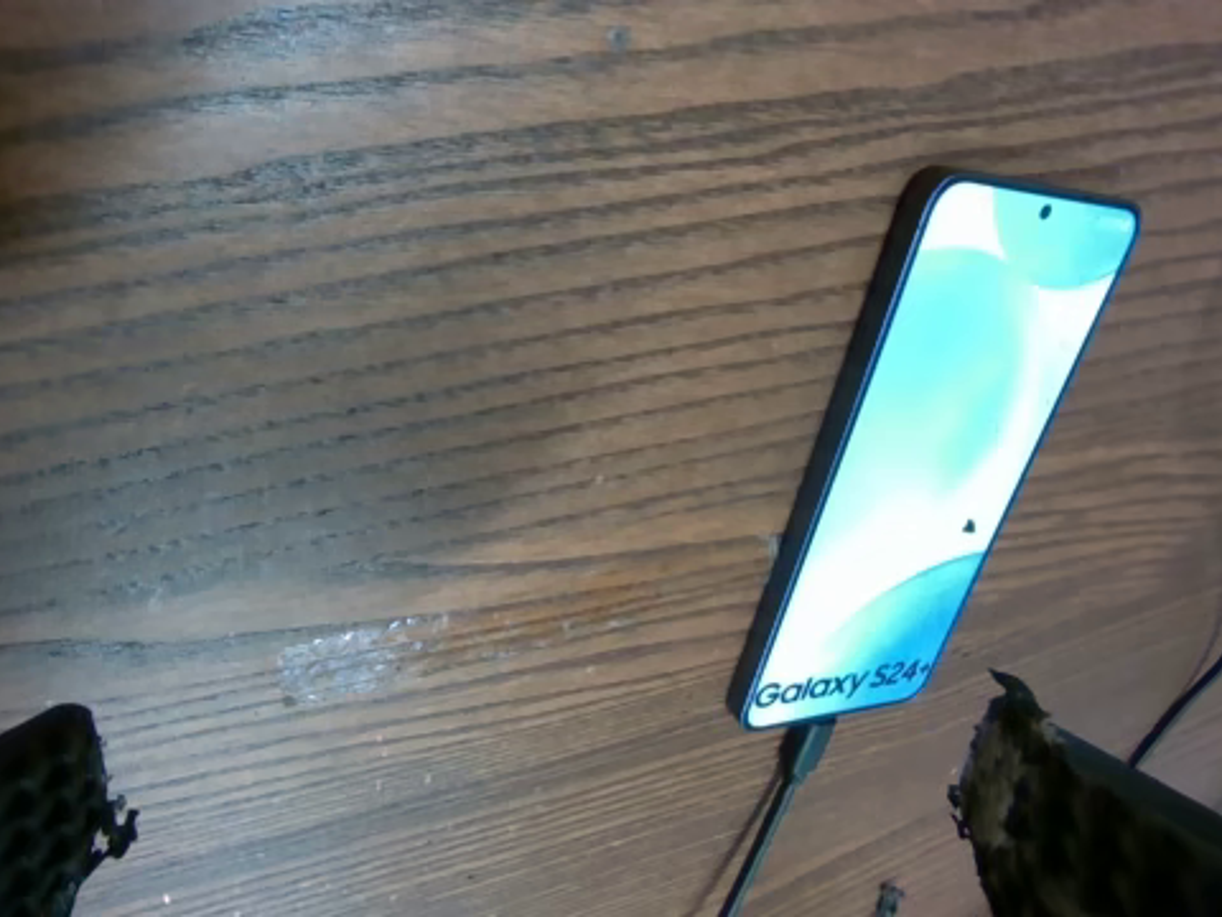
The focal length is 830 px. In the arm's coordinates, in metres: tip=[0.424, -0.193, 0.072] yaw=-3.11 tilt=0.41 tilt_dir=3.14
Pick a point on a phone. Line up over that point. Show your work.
Phone: at (1004, 250)
Spot straight below the gripper: (347, 469)
Error right in the image ≈ 0.154 m
Error up in the image ≈ 0.032 m
Image right, in the arm's axes = (cos(yaw), sin(yaw)) = (cos(-3.11), sin(-3.11)) = (-1.000, -0.032)
Image up, in the arm's axes = (-sin(yaw), cos(yaw)) = (0.032, -1.000)
Move = error right × image right + error up × image up = 0.154 × (-1.000, -0.032) + 0.032 × (0.032, -1.000) = (-0.153, -0.037) m
Goal = tip + move = (0.424, -0.193) + (-0.153, -0.037) = (0.271, -0.230) m
Distance to move = √((-0.153)² + (-0.037)²) = 0.157 m
Lined up already (within 0.02 m)? 0.157 ≥ 0.02, so no
